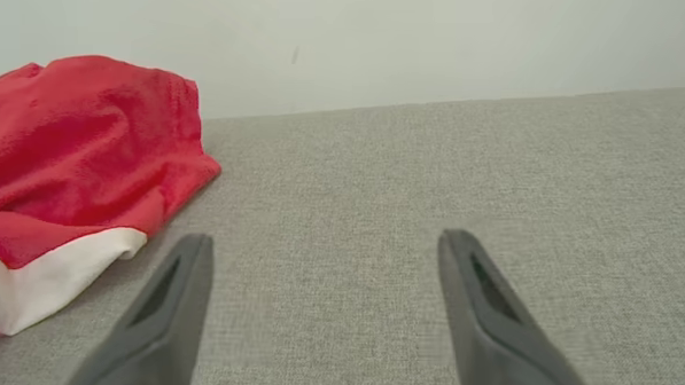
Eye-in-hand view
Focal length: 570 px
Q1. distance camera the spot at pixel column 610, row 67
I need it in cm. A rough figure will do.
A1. About 55 cm

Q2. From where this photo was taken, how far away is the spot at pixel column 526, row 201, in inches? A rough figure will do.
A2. About 11 in

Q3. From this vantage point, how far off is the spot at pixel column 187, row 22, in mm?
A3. About 566 mm

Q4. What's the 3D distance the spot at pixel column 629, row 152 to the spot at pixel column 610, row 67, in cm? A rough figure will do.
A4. About 26 cm

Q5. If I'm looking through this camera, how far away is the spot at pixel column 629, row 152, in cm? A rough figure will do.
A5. About 32 cm

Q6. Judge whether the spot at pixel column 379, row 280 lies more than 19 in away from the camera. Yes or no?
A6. No

